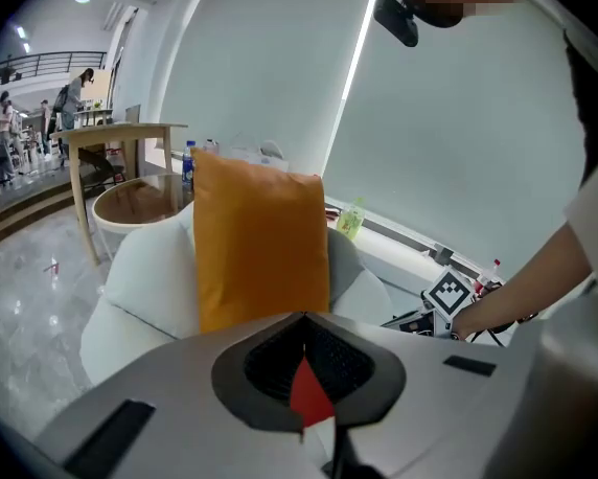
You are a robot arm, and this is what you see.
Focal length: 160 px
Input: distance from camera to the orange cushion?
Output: The camera is 13.1 inches from the orange cushion.
